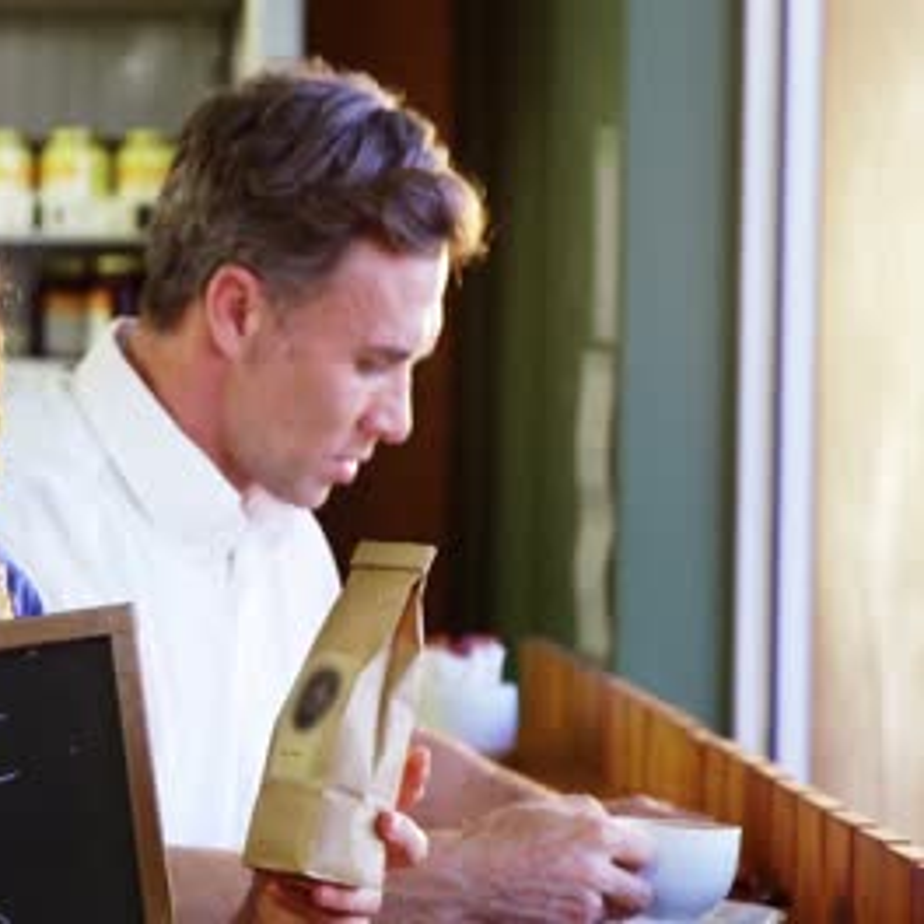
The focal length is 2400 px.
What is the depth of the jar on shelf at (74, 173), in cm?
400.8
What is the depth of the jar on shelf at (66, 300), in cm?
409.4
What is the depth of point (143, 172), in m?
4.012
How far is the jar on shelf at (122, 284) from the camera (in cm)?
403.1
